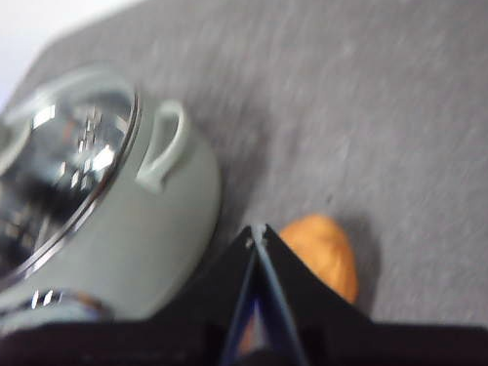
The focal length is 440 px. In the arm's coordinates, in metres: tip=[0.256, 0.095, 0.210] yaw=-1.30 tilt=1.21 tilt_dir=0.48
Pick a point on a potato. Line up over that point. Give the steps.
Potato: at (323, 256)
Where the gripper would land: below the picture
Offset right in the picture: about -0.028 m
Offset up in the picture: about 0.080 m
Picture right, in the arm's axes = (cos(yaw), sin(yaw)) = (cos(-1.30), sin(-1.30)) = (0.267, -0.964)
Picture up, in the arm's axes = (-sin(yaw), cos(yaw)) = (0.964, 0.267)
Move = offset right * picture right + offset up * picture up = -0.028 * (0.267, -0.964) + 0.080 * (0.964, 0.267) = (0.070, 0.048) m
New position = tip + move = (0.256, 0.095) + (0.070, 0.048) = (0.326, 0.143) m
Distance to move = sqrt(0.070^2 + 0.048^2) = 0.085 m
Lined up to begin with (within 0.02 m)? 0.085 >= 0.02, so no
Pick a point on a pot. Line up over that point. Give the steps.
Pot: at (134, 213)
Where the gripper would land: below the picture
Offset right in the picture: about -0.151 m
Offset up in the picture: about 0.121 m
Picture right, in the arm's axes = (cos(yaw), sin(yaw)) = (cos(-1.30), sin(-1.30)) = (0.267, -0.964)
Picture up, in the arm's axes = (-sin(yaw), cos(yaw)) = (0.964, 0.267)
Move = offset right * picture right + offset up * picture up = -0.151 * (0.267, -0.964) + 0.121 * (0.964, 0.267) = (0.076, 0.178) m
New position = tip + move = (0.256, 0.095) + (0.076, 0.178) = (0.332, 0.273) m
Distance to move = sqrt(0.076^2 + 0.178^2) = 0.194 m
Lined up to begin with (within 0.02 m)? 0.194 >= 0.02, so no
